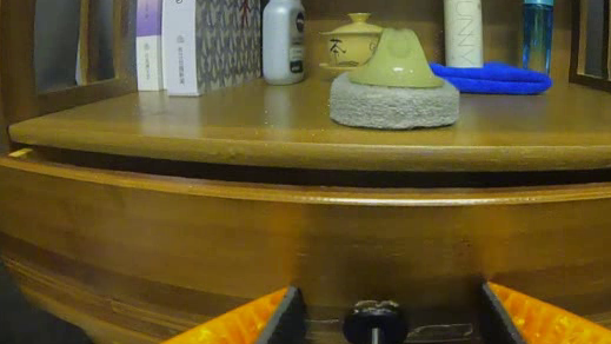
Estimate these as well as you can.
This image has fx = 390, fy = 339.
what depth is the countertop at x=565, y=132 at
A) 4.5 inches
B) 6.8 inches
B
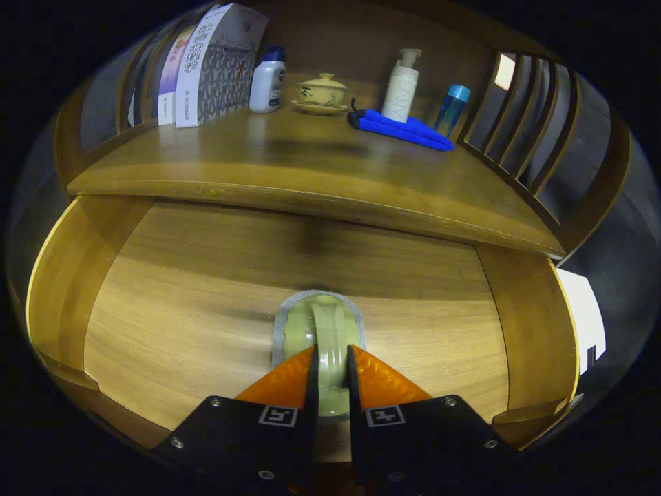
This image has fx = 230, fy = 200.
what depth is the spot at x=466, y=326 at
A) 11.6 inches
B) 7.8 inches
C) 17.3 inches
B
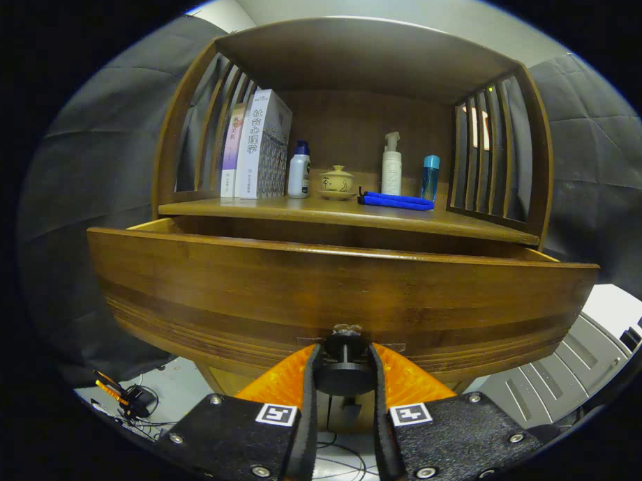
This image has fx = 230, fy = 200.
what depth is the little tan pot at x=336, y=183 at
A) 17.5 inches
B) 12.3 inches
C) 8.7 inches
A
